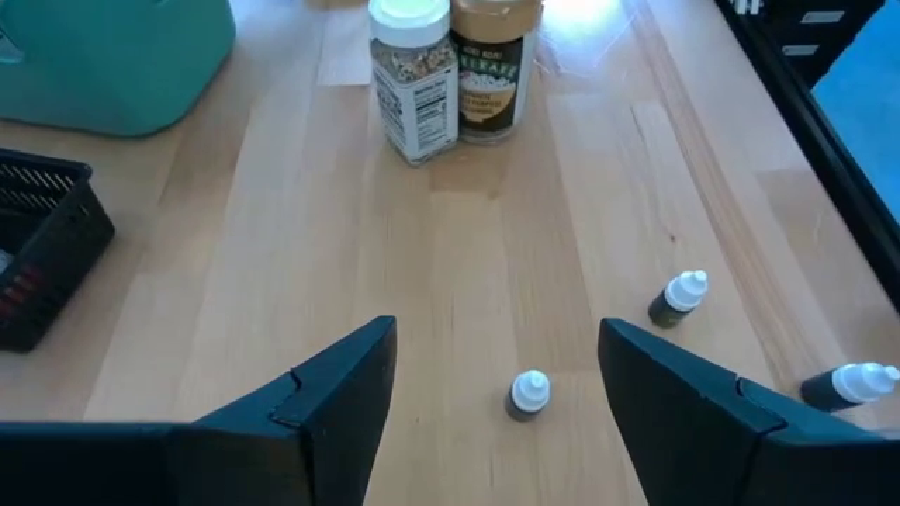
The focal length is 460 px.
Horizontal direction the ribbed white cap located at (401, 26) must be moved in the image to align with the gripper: right.
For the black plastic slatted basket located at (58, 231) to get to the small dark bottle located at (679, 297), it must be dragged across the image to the right.
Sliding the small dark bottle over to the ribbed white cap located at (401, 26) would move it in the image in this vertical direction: up.
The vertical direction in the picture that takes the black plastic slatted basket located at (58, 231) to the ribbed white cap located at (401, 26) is up.
